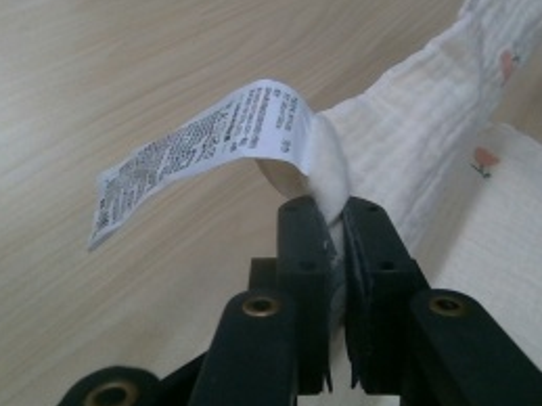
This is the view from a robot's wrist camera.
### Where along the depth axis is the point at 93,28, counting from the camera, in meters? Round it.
0.35

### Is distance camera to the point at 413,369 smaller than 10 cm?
Yep.

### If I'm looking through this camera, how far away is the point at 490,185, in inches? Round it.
11

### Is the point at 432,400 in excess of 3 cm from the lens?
Yep.

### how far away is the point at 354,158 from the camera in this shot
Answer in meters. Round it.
0.16

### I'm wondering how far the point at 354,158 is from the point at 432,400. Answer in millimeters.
105

